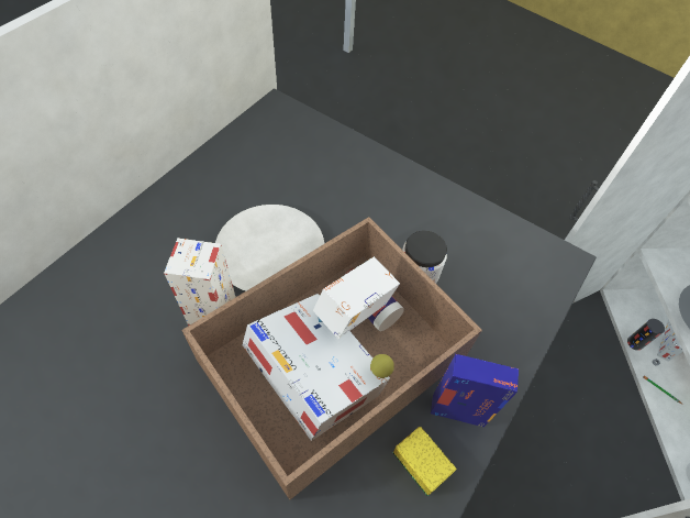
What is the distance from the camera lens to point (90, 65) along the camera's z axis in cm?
88.6

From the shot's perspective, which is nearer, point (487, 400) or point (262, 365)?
point (487, 400)

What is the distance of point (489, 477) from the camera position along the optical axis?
57.88 inches

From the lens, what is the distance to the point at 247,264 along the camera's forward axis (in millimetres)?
1056

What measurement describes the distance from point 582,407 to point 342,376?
1.09 meters

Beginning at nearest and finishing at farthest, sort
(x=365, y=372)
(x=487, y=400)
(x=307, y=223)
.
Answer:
(x=487, y=400) < (x=365, y=372) < (x=307, y=223)

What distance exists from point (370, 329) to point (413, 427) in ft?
0.65

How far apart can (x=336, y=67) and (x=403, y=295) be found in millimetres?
1766

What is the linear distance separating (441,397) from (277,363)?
27.1 cm

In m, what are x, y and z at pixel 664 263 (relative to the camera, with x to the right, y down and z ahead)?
(0.980, 0.014, 1.580)

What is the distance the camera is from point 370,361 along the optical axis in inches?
34.98

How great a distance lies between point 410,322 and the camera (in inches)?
39.37

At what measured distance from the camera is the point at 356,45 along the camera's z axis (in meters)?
2.58

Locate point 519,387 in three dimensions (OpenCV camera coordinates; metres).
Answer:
(0.318, 0.235, 0.940)

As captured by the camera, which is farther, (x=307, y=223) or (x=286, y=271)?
(x=307, y=223)

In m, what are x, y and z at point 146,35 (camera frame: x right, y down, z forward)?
(-0.366, -0.412, 0.951)

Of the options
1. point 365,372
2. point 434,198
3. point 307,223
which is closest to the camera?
point 365,372

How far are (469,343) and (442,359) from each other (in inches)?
2.98

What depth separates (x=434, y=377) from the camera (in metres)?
0.90

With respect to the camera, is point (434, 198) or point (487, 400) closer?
point (487, 400)

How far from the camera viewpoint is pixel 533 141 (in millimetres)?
2252

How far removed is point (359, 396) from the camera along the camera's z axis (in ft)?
2.73

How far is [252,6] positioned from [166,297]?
666 mm
